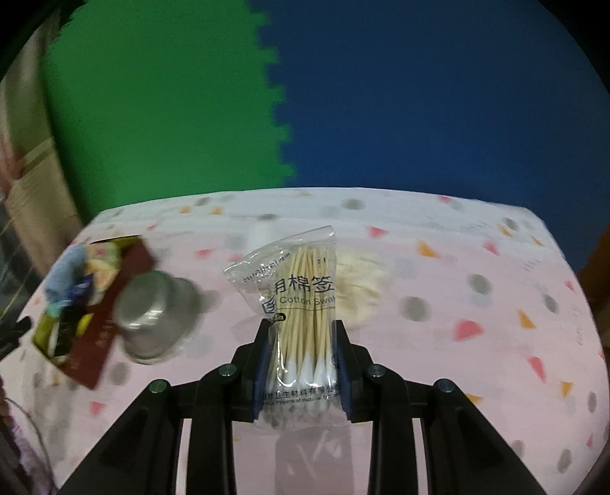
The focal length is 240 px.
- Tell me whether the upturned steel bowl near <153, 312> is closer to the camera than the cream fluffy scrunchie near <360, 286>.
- Yep
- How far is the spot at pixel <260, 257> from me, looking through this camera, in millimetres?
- 136 millimetres.
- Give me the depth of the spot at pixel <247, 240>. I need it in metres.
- Maybe 0.33 metres.
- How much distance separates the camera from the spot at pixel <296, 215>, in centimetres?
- The depth is 36 centimetres.
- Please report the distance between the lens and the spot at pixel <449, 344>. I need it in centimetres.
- The depth is 19 centimetres.
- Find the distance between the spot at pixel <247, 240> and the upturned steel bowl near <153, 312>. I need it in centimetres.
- My estimate is 17 centimetres.
